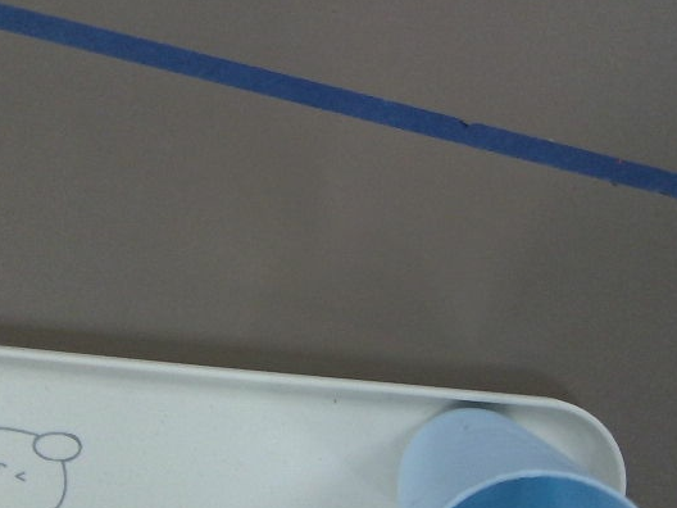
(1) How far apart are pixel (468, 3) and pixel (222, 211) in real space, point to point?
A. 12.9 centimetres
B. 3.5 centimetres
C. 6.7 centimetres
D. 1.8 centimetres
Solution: A
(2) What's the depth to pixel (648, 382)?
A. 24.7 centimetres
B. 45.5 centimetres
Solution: A
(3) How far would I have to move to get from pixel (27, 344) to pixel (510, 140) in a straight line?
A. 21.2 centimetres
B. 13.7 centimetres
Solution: A
